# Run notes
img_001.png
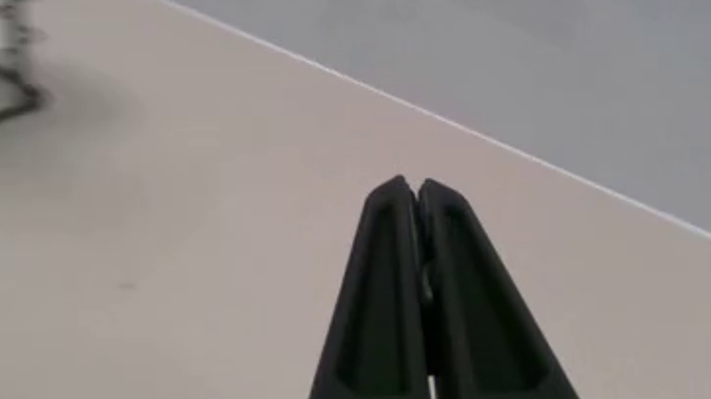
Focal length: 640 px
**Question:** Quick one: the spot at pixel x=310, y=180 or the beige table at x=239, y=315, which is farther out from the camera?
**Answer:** the spot at pixel x=310, y=180

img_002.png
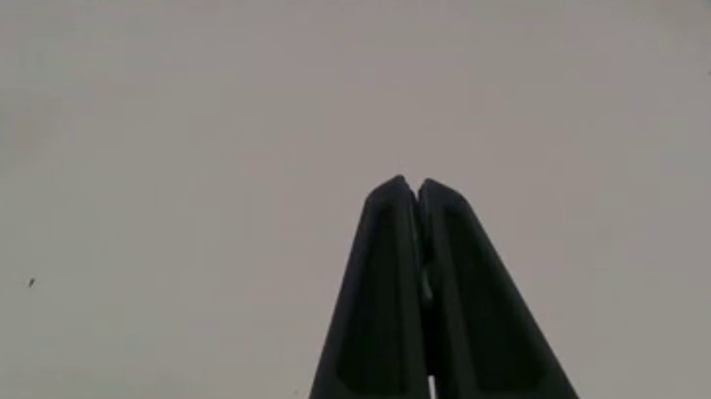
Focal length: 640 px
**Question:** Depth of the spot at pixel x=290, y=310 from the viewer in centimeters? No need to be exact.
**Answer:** 39 cm

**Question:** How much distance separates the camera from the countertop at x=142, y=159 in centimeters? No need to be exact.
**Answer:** 49 cm

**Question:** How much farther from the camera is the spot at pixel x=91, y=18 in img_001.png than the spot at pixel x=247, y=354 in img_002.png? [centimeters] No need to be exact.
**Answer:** 31 cm

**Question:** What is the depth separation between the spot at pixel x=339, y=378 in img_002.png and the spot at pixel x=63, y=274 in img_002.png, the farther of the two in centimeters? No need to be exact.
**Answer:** 34 cm

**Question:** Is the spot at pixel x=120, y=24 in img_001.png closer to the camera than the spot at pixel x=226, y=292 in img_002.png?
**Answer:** no

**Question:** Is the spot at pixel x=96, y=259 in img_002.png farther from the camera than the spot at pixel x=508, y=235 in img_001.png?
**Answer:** no

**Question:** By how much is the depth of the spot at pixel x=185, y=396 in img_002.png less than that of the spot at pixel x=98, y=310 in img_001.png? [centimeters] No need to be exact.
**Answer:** 6 cm

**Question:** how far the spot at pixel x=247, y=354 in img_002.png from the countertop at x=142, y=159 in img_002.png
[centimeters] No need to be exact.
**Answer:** 20 cm

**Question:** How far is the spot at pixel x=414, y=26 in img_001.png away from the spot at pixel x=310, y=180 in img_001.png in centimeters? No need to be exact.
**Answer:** 31 cm

